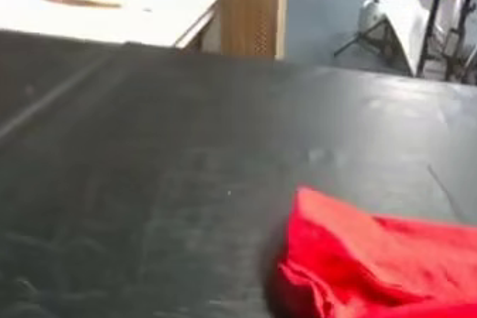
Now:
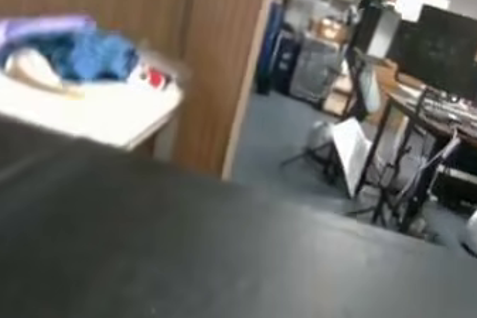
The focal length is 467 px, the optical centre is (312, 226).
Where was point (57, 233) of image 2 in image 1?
[122, 134]
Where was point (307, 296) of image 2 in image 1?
[385, 159]
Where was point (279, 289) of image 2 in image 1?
[354, 156]
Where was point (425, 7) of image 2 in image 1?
out of view
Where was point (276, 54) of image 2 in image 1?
out of view
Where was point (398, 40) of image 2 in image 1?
out of view
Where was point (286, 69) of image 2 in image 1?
out of view
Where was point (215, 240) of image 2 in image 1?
[279, 119]
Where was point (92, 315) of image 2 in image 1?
[171, 203]
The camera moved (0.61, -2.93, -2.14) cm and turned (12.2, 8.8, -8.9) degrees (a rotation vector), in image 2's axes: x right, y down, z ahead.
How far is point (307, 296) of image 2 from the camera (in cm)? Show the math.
In image 1: (385, 159)
Lens distortion: small
Corrected for the turn = (385, 159) rotated by (-12.2, -8.8, 8.9) degrees = (314, 265)
Disparity in y = 265 - 296 = -31 px
Pixels from centre = 265 - 226 = 39 px
Depth = (focal length × move down - pixels from centre × move ahead) / disparity = (467 × (-2.93) - 39 × (-2.14)) / (-31) = (-1368.31 - (-83.46)) / (-31) = -1284.85 / (-31) = 41.4 cm
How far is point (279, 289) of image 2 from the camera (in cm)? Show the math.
In image 1: (354, 156)
Lens distortion: small
Corrected for the turn = (354, 156) rotated by (-12.2, -8.8, 8.9) degrees = (285, 258)
Disparity in y = 258 - 289 = -31 px
Pixels from centre = 258 - 226 = 32 px
Depth = (focal length × move down - pixels from centre × move ahead) / disparity = (467 × (-2.93) - 32 × (-2.14)) / (-31) = (-1368.31 - (-68.48)) / (-31) = -1299.83 / (-31) = 41.9 cm
